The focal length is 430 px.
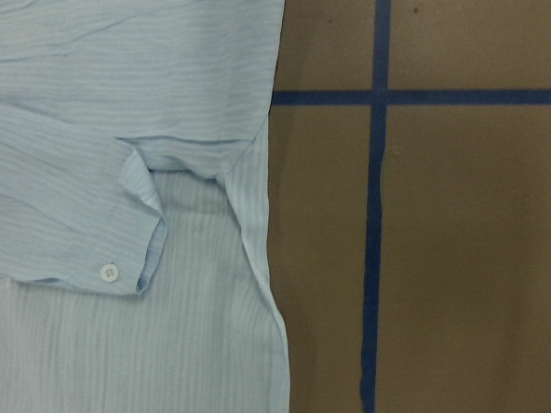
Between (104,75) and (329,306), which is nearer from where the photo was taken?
(329,306)

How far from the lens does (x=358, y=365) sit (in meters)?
0.272

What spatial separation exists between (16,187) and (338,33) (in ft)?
0.828

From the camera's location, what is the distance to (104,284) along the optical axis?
11.82 inches

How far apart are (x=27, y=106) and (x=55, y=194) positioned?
2.75 inches

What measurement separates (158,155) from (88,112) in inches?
2.47

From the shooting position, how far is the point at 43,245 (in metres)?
0.310

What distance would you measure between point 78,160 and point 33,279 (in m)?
0.092

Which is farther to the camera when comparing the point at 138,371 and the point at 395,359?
the point at 138,371

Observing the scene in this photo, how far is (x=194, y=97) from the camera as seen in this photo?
0.294m

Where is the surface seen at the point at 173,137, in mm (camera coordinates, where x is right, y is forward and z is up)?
(-70, 295, 47)

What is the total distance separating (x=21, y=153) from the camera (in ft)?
1.033

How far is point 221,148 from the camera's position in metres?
0.285

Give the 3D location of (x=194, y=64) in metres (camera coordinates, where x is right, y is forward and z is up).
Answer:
(-0.055, 0.295, 0.097)

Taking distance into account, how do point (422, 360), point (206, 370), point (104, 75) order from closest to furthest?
point (422, 360) < point (206, 370) < point (104, 75)

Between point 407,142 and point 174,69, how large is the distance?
0.164 meters

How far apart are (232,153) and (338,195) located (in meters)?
0.075

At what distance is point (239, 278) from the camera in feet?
0.929

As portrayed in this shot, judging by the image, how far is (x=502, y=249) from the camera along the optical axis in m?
0.261

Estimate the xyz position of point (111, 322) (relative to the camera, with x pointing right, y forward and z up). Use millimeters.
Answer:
(-115, 301, -81)

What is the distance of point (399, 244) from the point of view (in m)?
0.272

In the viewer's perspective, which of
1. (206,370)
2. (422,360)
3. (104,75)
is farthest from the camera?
(104,75)
